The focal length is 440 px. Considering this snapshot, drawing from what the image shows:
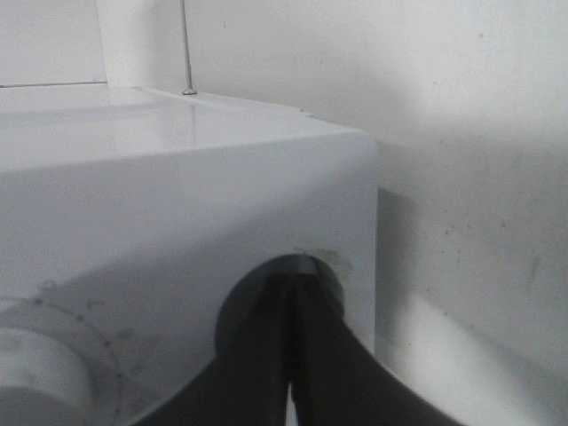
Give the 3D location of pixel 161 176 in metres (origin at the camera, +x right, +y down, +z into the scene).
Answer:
(-0.025, -0.004, 0.089)

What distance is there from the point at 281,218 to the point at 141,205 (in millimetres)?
31

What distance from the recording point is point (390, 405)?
65mm

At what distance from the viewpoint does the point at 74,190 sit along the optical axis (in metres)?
0.082

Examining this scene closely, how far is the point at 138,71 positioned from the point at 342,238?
485mm

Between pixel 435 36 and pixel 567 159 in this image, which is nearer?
pixel 567 159

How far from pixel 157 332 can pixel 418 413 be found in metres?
0.056

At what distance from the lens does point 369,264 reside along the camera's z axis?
0.118 m

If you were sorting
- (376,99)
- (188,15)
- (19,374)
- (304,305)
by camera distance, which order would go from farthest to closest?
(188,15) > (376,99) > (304,305) > (19,374)

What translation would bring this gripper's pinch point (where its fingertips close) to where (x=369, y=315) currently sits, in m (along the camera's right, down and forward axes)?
(0.023, 0.001, 0.001)

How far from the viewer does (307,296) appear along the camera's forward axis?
0.340 feet

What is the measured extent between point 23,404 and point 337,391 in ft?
0.165

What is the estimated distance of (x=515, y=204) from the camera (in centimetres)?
9.6

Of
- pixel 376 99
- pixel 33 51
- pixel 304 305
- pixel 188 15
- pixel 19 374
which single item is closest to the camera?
pixel 19 374

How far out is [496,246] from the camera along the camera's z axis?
0.337 feet

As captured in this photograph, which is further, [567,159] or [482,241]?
[482,241]

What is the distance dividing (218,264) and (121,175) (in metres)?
0.028

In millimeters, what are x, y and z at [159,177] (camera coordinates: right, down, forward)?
(-25, -4, 89)

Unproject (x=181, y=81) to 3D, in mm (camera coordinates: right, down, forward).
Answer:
(-83, -92, 357)

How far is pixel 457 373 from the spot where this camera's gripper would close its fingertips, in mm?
49

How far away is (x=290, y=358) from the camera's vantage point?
10.5 centimetres

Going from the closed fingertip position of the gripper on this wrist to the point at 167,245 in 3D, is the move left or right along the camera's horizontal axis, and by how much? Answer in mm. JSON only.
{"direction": "left", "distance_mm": 25}

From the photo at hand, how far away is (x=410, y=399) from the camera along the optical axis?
67 mm

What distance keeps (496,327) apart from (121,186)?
91mm

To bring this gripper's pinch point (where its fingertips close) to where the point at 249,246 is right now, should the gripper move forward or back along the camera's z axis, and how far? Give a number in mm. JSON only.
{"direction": "back", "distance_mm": 20}

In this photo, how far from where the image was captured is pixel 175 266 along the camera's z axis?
3.69 inches

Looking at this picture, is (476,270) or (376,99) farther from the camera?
(376,99)
